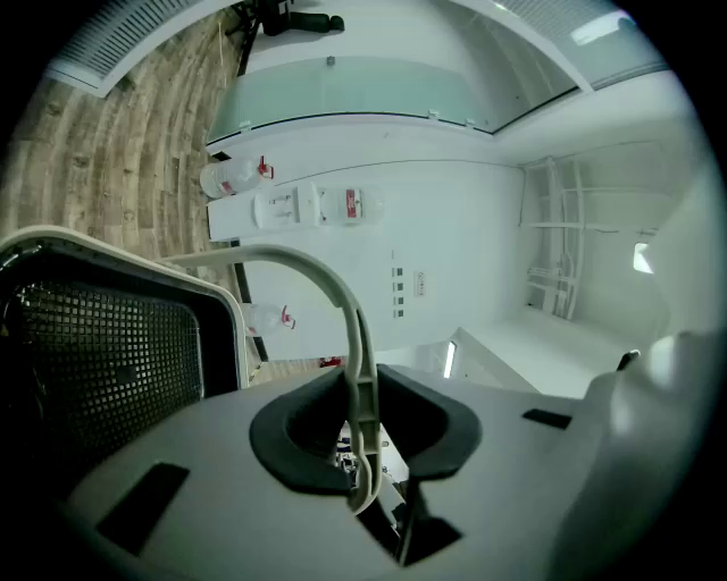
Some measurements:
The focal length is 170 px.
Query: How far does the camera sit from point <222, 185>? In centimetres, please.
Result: Its depth is about 84.2 centimetres.
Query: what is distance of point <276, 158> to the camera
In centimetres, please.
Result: About 108.4 centimetres from the camera.
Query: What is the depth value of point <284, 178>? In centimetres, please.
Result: The depth is 113.3 centimetres.
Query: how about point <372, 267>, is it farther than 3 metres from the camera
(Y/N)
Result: N.
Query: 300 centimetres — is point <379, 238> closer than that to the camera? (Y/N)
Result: Y.
